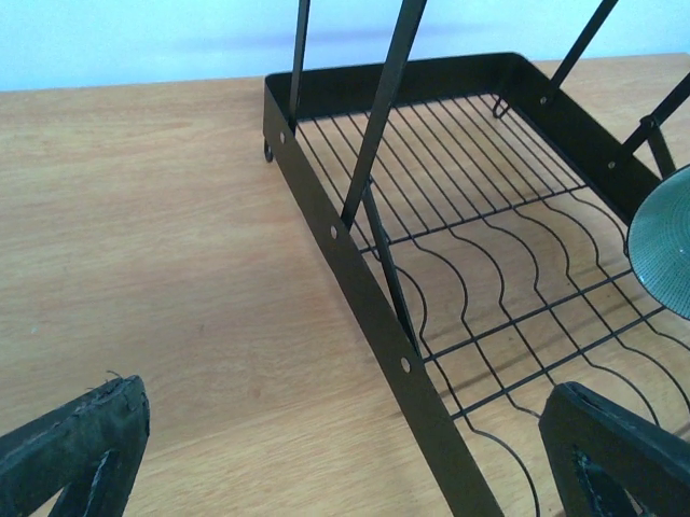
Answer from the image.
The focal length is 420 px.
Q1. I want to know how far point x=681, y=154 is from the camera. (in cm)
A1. Somewhere near 50.4 cm.

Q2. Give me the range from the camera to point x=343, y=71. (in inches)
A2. The camera is 14.3 in from point x=343, y=71.

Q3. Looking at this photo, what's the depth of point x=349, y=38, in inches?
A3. Point x=349, y=38 sits about 17.4 in away.

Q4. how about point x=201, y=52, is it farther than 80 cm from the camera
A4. No

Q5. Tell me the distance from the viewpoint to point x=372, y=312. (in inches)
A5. 10.1 in or so.

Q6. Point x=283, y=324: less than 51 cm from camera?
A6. Yes

